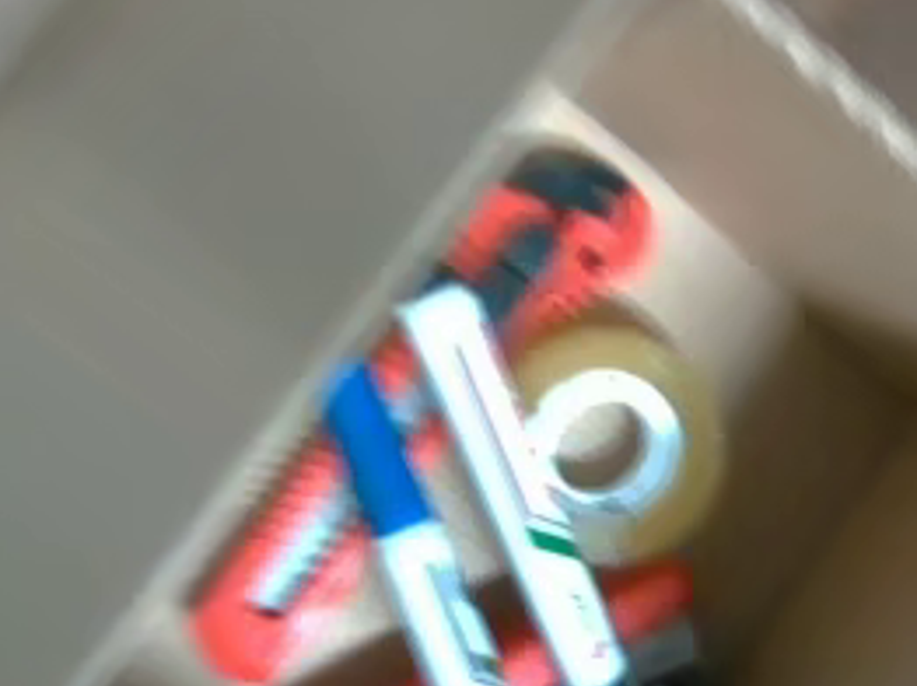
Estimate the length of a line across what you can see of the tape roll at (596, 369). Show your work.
Physical size ≈ 5.5 cm
Opposite edges: (584, 327), (678, 542)
Size in the image = sqrt((678 - 584)^2 + (542 - 327)^2) = 235 px
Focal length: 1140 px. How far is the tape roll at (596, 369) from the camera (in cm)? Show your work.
Distance from the camera = focal length * physical size / size in the image = 1140 * 5.5 / 235 = 26.7 cm
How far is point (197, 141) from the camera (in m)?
0.202
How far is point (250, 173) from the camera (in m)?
0.192
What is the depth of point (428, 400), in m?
0.263
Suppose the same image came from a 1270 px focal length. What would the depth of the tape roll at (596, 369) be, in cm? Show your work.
Distance from the camera = focal length * physical size / size in the image = 1270 * 5.5 / 235 = 29.7 cm
